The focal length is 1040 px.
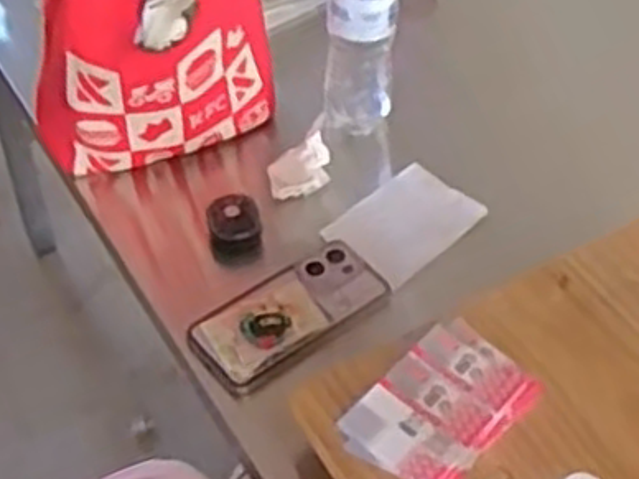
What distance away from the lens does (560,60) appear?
1.306m

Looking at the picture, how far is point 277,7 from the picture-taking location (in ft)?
3.793

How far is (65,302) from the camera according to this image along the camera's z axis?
4.784 feet

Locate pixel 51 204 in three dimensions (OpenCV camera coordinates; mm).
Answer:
(-421, -55, 1683)

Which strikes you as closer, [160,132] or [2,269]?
[160,132]

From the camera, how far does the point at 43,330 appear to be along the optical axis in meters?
1.441

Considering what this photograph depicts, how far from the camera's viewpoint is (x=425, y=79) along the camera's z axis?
127.2 cm

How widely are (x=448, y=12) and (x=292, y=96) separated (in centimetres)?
25.3

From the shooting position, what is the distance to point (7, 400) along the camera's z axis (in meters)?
1.419

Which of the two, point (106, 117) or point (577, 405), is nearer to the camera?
point (577, 405)

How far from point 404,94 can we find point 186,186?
0.370 m

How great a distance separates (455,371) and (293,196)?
293mm

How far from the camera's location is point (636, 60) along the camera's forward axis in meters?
1.310

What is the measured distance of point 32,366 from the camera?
1432mm

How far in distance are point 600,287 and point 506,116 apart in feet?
1.717

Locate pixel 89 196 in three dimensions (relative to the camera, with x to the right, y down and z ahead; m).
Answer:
(-0.216, -0.041, 1.005)

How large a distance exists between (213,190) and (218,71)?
0.123m

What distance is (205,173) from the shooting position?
101.8cm

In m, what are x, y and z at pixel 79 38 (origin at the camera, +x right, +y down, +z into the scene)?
(-0.201, -0.170, 0.892)

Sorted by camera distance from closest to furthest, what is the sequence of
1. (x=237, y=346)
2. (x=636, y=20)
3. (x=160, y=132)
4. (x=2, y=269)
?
(x=237, y=346)
(x=160, y=132)
(x=636, y=20)
(x=2, y=269)

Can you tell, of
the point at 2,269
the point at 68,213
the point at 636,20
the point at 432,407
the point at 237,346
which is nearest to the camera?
the point at 432,407

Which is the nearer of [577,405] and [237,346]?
[577,405]

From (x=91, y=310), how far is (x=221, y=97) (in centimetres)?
57.5
